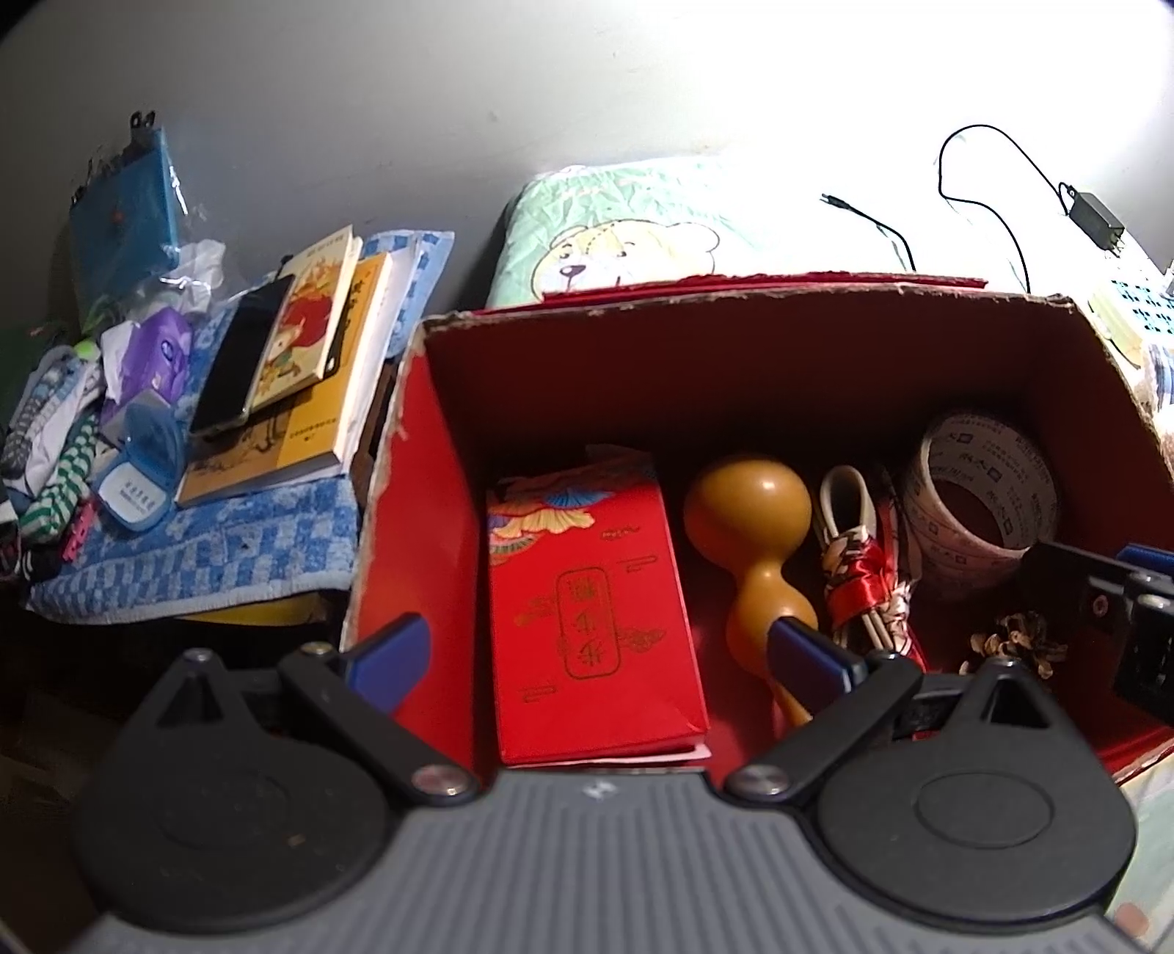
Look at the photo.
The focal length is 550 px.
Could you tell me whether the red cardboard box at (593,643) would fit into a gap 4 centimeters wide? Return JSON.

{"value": false}

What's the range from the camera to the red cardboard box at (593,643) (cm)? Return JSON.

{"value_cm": 21.1}

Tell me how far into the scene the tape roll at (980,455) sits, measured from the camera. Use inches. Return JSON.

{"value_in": 9.7}

